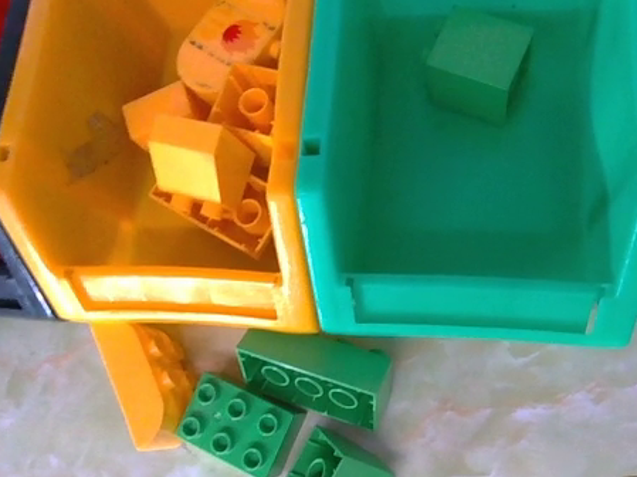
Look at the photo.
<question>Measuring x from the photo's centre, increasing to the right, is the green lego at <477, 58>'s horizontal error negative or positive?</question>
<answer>positive</answer>
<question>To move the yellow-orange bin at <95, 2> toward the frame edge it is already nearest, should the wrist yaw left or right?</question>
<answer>right</answer>
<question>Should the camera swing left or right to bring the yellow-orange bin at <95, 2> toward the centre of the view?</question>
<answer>left</answer>
